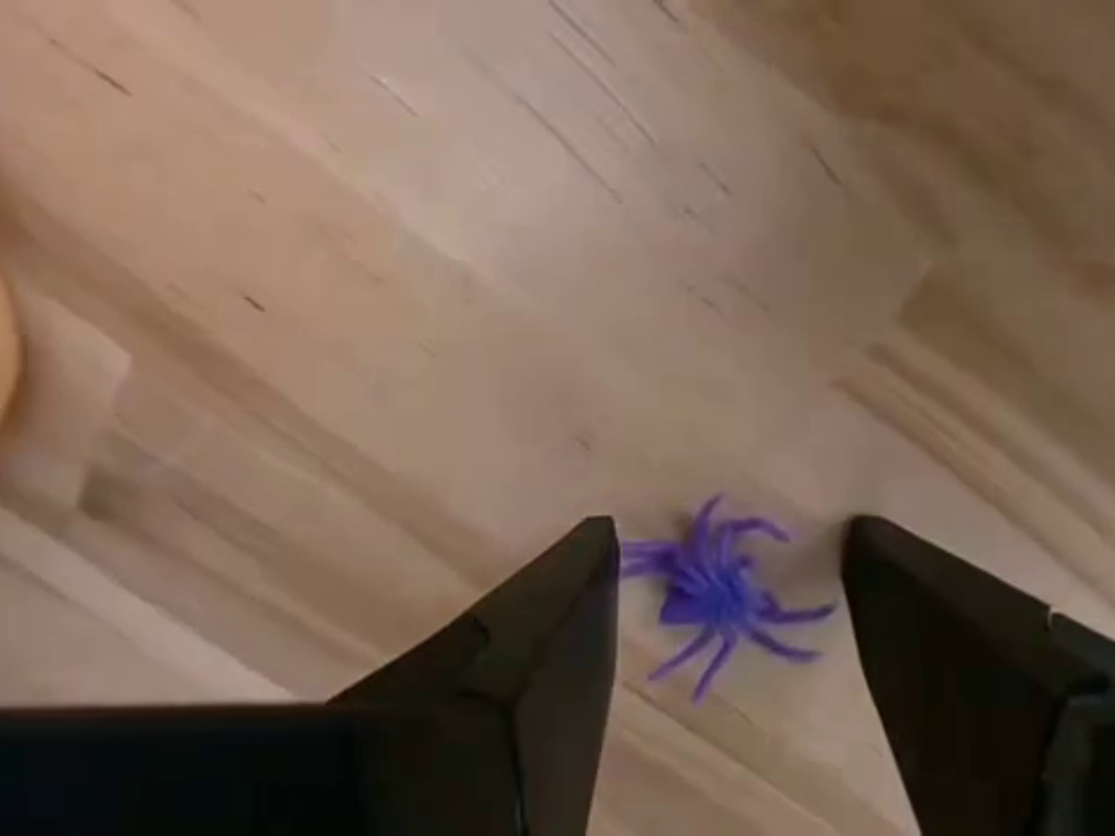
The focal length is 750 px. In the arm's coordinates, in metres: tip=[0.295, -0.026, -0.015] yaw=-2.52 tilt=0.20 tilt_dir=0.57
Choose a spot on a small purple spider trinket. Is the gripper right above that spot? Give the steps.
Small purple spider trinket: pixel (721, 591)
Where the gripper would land: (746, 544)
Offset right in the image: about -0.003 m
Offset up in the image: about -0.004 m
Image right, in the arm's axes = (cos(yaw), sin(yaw)) = (cos(-2.52), sin(-2.52)) = (-0.813, -0.582)
Image up, in the arm's axes = (-sin(yaw), cos(yaw)) = (0.582, -0.813)
Move = offset right * image right + offset up * image up = -0.003 * (-0.813, -0.582) + (-0.004) * (0.582, -0.813) = (0.000, 0.005) m
New position = tip + move = (0.295, -0.026) + (0.000, 0.005) = (0.295, -0.021) m
Length of the move = sqrt(0.000^2 + 0.005^2) = 0.005 m
Lined up (within 0.02 m)? 0.005 < 0.02, so yes
